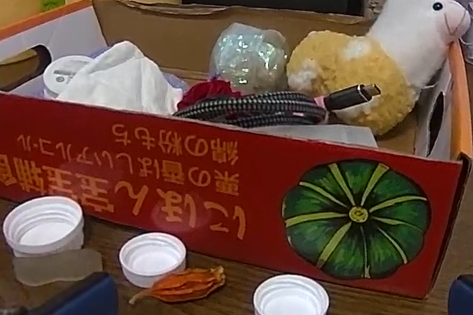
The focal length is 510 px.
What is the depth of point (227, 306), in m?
0.207
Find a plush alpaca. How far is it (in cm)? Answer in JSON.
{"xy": [399, 55], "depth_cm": 32.1}
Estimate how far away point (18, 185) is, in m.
0.253
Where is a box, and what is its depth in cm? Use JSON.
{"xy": [327, 212], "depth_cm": 20.2}
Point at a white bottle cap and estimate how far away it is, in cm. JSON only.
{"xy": [289, 304], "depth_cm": 19.8}
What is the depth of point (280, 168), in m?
0.199
